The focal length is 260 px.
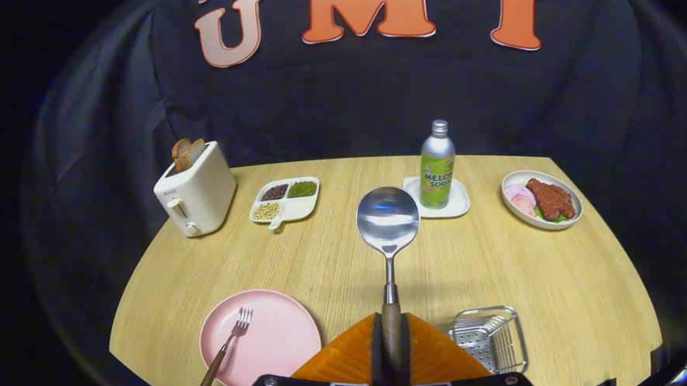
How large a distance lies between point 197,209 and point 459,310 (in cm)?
56.4

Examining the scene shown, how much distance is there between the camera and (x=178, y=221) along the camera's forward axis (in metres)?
0.517

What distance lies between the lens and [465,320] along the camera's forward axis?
27.9 centimetres

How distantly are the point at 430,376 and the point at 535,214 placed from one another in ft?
1.648

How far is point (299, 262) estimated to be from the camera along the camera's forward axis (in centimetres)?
45.3

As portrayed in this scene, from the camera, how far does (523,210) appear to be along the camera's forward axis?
42.5cm

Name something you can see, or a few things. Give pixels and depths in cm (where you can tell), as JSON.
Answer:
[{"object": "wooden table", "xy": [572, 288], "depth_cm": 26.8}, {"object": "fork", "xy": [227, 348], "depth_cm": 29.2}, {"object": "green soda bottle", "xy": [438, 165], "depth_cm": 43.0}, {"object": "wire cutlery holder", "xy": [488, 339]}, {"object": "pink plate", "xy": [276, 331], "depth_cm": 32.7}, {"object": "spoon", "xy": [387, 222]}]

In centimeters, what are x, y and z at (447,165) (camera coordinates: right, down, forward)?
(18.5, -5.9, 43.0)

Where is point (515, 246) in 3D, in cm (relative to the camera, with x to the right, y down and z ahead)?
(31.0, 10.9, 37.8)

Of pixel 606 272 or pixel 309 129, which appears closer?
pixel 606 272

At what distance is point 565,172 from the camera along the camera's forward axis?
0.630m

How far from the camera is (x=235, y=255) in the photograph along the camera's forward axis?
49.2cm

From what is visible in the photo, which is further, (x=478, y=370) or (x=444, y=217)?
(x=444, y=217)

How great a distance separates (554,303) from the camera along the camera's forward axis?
0.860ft

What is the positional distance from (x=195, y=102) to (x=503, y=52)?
1018 mm

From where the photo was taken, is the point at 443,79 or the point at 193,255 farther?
the point at 443,79

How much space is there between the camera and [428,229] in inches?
18.25

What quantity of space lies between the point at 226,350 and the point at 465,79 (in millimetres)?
841
